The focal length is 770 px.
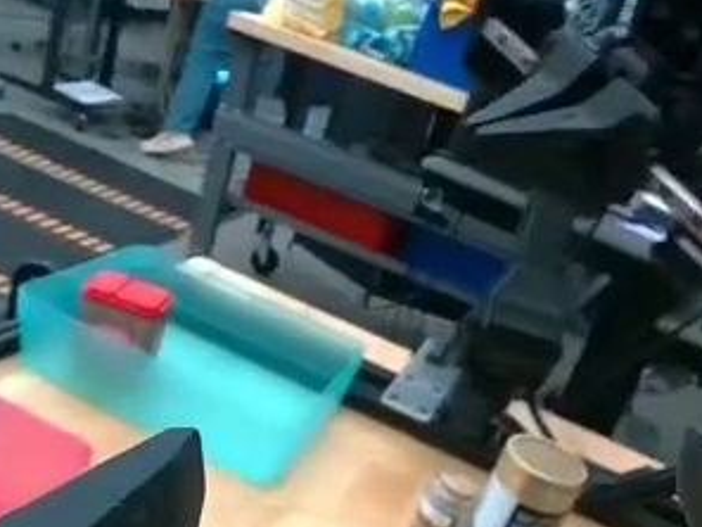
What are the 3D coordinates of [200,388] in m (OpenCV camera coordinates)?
(-0.114, 0.095, 0.577)

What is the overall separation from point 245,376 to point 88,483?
2.143 ft

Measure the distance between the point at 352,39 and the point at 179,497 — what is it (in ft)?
8.209

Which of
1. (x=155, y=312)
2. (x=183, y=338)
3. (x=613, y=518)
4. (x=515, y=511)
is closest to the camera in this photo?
(x=515, y=511)

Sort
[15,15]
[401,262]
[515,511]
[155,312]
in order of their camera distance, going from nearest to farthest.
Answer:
[515,511] → [155,312] → [401,262] → [15,15]

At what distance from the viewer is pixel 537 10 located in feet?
1.293

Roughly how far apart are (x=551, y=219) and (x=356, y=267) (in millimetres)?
2300

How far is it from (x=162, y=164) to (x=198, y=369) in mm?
3655

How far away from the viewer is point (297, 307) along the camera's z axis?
85.4 cm

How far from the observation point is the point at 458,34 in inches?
95.67

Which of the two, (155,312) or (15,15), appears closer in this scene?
(155,312)

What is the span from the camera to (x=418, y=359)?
32.18 inches

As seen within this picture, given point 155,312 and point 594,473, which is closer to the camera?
point 155,312

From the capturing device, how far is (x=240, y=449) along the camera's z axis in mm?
577

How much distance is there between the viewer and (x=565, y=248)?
672mm

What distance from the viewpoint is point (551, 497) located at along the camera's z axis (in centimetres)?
50.8

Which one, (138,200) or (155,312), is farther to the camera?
(138,200)

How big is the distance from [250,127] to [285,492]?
2.062m

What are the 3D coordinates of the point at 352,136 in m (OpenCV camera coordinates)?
(0.005, -0.441, 2.766)

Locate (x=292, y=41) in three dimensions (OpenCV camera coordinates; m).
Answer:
(-0.176, -0.669, 2.413)

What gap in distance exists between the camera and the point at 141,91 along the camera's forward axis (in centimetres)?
498.4

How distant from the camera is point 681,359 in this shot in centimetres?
111.6

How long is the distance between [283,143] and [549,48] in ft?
7.175
